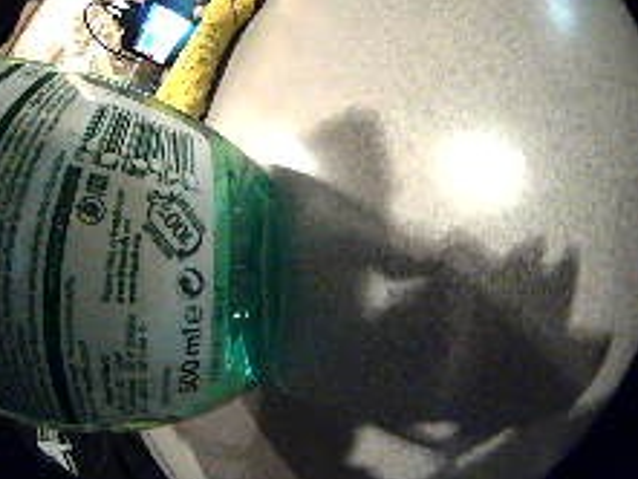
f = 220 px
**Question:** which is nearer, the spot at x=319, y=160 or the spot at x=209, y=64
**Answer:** the spot at x=319, y=160

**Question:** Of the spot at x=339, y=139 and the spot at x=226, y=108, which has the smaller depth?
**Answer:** the spot at x=339, y=139

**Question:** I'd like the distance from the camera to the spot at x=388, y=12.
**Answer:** approx. 5.0 cm

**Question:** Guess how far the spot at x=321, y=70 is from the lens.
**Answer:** approx. 6.5 cm

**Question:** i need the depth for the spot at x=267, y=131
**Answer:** approx. 7.9 cm

